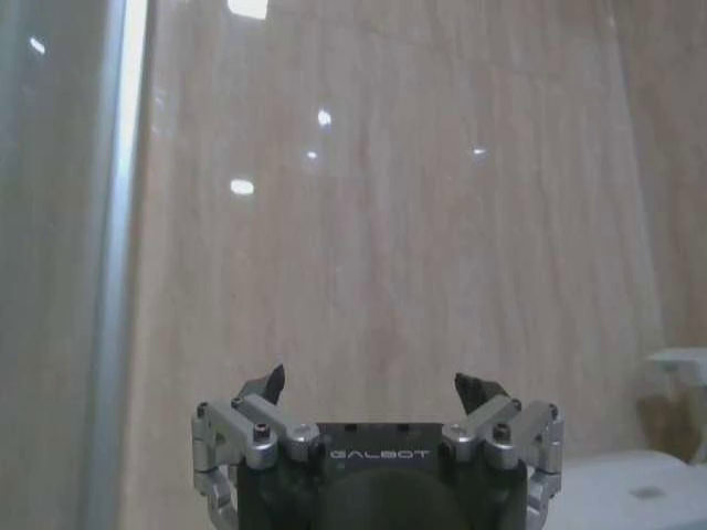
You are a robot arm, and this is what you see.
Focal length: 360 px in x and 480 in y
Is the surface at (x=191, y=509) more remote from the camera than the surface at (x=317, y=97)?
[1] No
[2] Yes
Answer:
1
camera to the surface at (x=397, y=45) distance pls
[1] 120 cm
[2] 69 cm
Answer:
2
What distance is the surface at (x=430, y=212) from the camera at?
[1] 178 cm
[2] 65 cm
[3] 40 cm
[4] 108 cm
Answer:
2
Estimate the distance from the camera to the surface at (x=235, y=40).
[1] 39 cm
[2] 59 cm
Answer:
2
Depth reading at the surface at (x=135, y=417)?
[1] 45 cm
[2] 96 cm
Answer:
1
